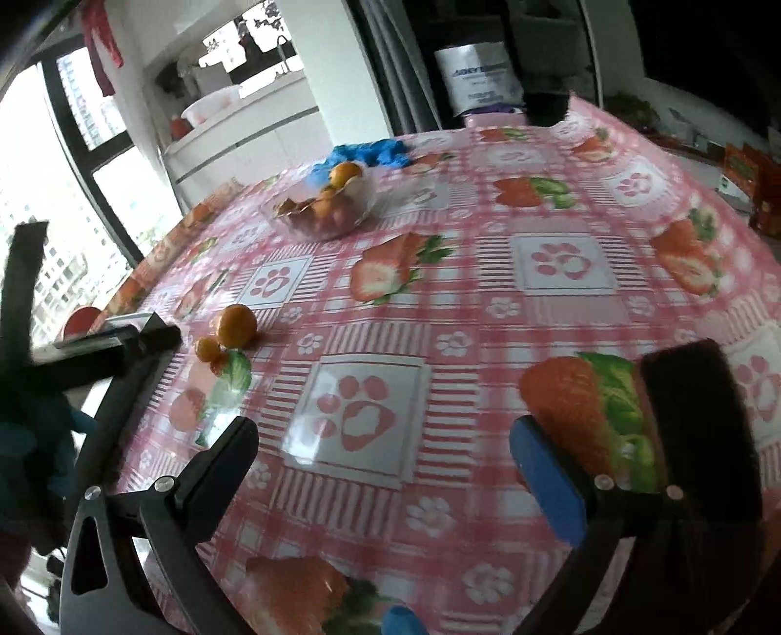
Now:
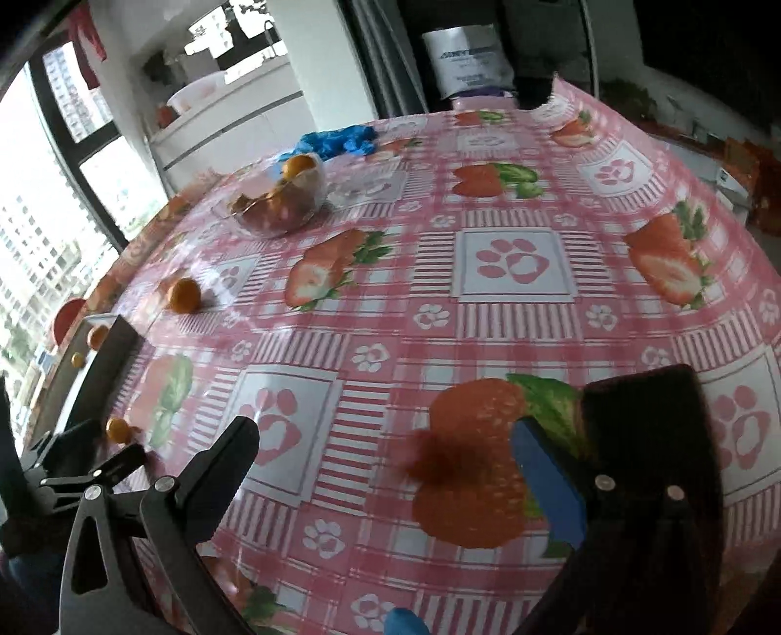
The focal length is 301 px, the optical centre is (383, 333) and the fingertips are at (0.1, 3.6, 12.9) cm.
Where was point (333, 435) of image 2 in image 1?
[429, 415]
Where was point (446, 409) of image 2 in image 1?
[532, 383]
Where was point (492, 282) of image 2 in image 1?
[549, 278]
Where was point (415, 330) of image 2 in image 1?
[491, 319]
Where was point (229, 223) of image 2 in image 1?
[276, 225]
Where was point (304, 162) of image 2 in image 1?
[352, 169]
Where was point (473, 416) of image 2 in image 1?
[556, 388]
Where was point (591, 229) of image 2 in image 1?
[622, 235]
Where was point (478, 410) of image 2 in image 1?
[559, 382]
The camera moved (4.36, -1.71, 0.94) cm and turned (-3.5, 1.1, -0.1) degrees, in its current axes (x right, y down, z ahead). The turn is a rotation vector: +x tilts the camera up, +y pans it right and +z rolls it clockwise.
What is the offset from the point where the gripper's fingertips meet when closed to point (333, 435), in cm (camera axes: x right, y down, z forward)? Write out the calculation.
Same point in image 1: (429, 415)
Lens distortion: small
Without the rotation = (429, 415) rotated by (3.5, -1.1, 0.1) degrees = (422, 395)
Disparity in x = 422 − 333 = 89 px
Pixels from centre = 422 − 383 = 39 px
Depth = (focal length × move right − pixels from centre × move ahead) / disparity = (301 × 4.36 − 39 × 0.94) / 89 = (1312.36 − 36.66) / 89 = 1275.7 / 89 = 14.3 cm
Right of the camera ≈ -2.5 cm
Down from the camera ≈ 5.1 cm
From the fingertips = (right, down, depth) − fingertips = (-2.5, 5.1, 14.3) − (0.1, 3.6, 12.9) = (-2.6, 1.5, 1.4) cm
Between the fingers? maybe
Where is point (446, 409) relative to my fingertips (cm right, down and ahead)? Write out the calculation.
Same point in image 1: (532, 383)
Lens distortion: too large to triangulate
Estimated depth ≈ 12.9 cm
Right of the camera ≈ 2.8 cm
Down from the camera ≈ 3.4 cm
From the fingertips = (right, down, depth) − fingertips = (2.8, 3.4, 12.9) − (0.1, 3.6, 12.9) = (2.7, -0.2, 0.0) cm
Between the fingers? maybe
